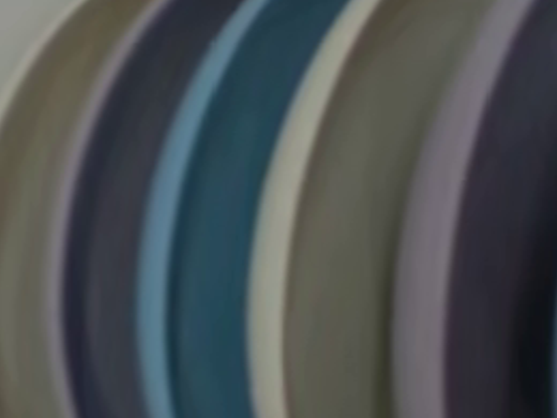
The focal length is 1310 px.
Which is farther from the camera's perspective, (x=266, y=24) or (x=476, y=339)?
(x=266, y=24)

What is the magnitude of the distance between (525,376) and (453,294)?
0.106ft

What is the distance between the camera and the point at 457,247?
0.24 metres

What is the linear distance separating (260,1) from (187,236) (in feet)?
0.20

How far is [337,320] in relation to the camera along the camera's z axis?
0.926 feet

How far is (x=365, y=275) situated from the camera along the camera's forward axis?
28.9 cm

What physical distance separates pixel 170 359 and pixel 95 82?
0.10 metres

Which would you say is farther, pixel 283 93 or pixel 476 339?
pixel 283 93

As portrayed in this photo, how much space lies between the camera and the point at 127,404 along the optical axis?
31.8 centimetres

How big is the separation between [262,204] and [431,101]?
52mm

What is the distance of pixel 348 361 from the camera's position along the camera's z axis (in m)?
0.28

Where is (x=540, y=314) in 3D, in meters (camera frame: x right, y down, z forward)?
(0.053, 0.021, 0.266)

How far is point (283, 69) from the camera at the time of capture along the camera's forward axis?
313mm

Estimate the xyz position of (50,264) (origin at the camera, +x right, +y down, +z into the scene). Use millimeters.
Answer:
(-55, 13, 313)

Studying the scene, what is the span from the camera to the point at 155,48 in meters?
0.34

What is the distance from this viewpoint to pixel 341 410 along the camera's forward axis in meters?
0.28

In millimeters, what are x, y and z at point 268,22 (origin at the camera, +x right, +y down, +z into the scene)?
(-2, -44, 314)

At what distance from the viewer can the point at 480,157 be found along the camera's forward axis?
251 mm

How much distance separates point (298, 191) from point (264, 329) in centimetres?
2.9

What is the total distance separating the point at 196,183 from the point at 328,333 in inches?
1.82
